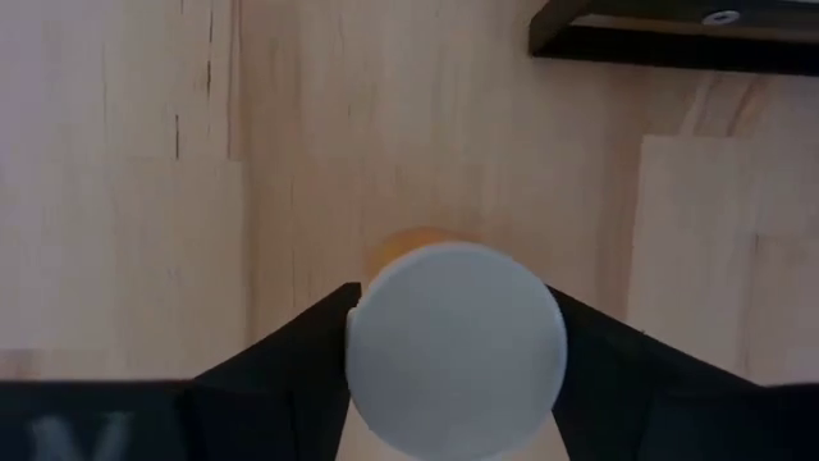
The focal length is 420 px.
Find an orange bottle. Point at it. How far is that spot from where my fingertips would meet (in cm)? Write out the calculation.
Where the fingertips would meet: at (450, 306), depth ≈ 11.0 cm
Orange bottle: at (457, 346), depth ≈ 7.9 cm
Forward = object depth − fingertip depth = 7.9 − 11.0 = -3.1 cm
Right of the fingertips ≈ -0.2 cm
Down from the fingertips ≈ 0.2 cm
Total distance = √(forward² + right² + down²) = √((-3.1)² + (-0.2)² + 0.2²) = 3.1 cm
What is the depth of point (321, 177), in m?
0.140
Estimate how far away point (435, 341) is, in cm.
7.8
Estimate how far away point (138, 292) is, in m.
0.141
